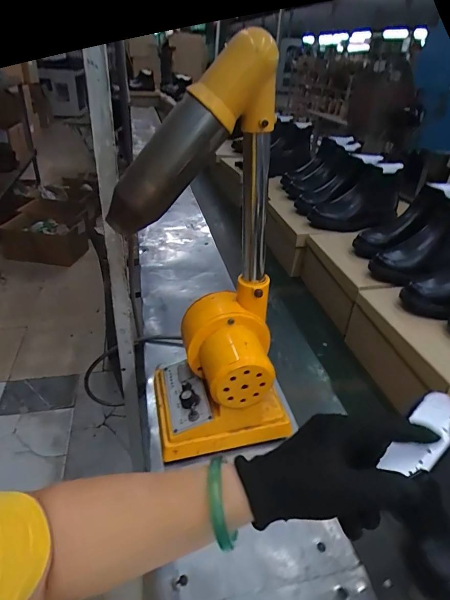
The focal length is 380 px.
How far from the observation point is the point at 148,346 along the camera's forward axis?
760 millimetres

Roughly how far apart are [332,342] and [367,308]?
0.338 feet

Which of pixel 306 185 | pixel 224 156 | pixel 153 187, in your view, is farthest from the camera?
pixel 224 156

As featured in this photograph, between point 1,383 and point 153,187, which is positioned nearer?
point 153,187

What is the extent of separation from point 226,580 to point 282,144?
1.383 meters

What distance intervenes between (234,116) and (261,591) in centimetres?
52.3

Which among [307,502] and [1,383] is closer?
[307,502]

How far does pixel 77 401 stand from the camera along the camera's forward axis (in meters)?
1.585

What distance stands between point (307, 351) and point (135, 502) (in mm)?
551

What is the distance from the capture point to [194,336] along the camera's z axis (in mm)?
542

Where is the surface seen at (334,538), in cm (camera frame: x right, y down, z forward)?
(13.3, 28.9, 45.9)

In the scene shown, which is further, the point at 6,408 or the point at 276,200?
the point at 6,408

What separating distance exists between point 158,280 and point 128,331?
0.283 m

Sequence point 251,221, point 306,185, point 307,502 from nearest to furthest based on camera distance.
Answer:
point 307,502
point 251,221
point 306,185

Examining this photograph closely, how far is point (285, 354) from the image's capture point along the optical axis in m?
0.771

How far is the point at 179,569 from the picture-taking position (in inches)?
16.90

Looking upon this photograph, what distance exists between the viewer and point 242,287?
53.7 centimetres

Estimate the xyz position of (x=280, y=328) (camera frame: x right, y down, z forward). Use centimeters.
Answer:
(12.3, 6.4, 84.3)

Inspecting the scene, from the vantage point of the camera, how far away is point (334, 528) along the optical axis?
470 millimetres

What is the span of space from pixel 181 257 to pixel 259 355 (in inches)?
26.02

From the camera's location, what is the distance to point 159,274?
1.026 m

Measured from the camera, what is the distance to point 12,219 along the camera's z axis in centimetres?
237.6

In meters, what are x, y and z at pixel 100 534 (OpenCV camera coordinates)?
(-0.094, 0.177, 0.287)
